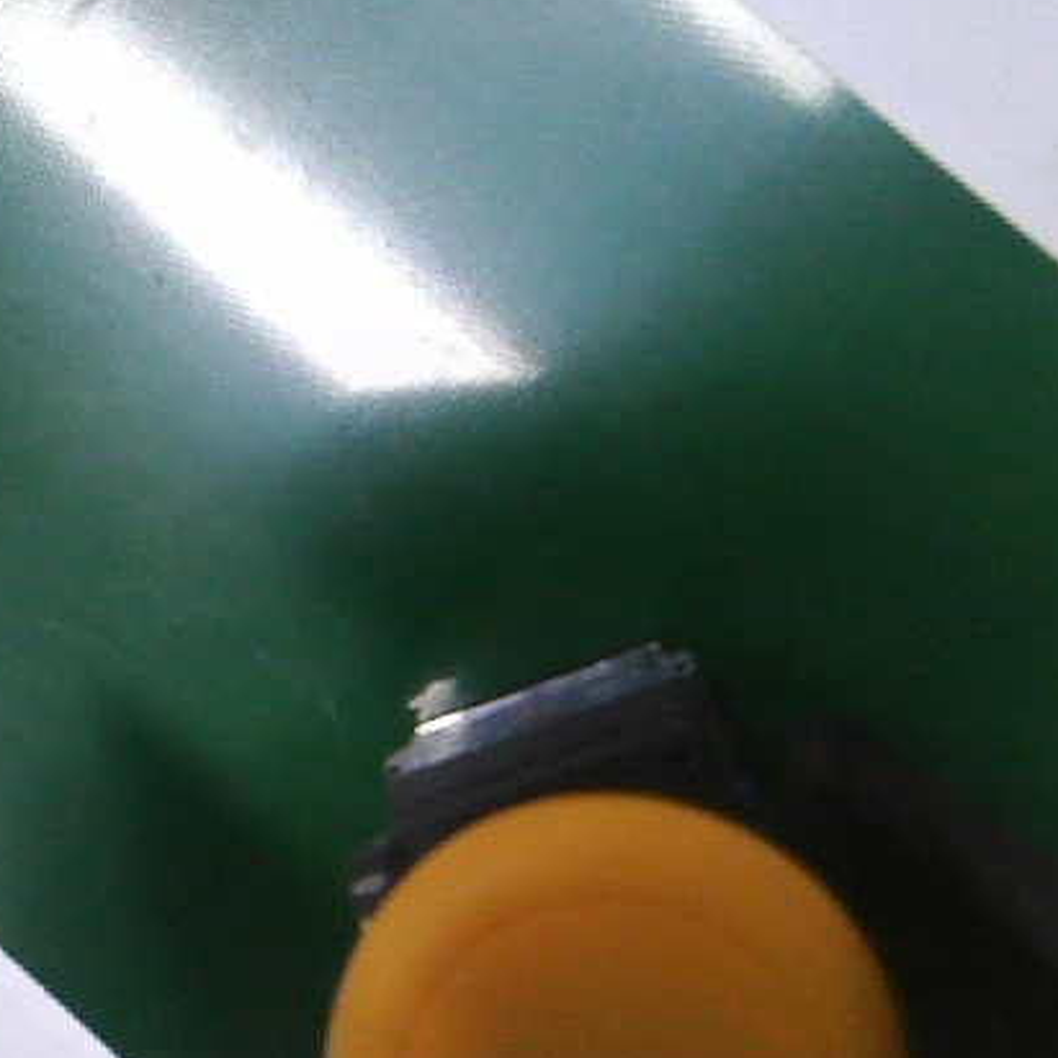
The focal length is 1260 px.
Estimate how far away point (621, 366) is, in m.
0.152
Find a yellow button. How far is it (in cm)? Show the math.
Pixel: (606, 964)
Edges: (351, 962), (873, 962)
Size in pixels = 873 - 351 = 522 px
True size: about 3.5 cm
Depth = focal length * true size / size in pixels = 1260 * 3.5 / 522 = 8.4 cm
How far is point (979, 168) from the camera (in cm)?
21.4
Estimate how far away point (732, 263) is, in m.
0.151
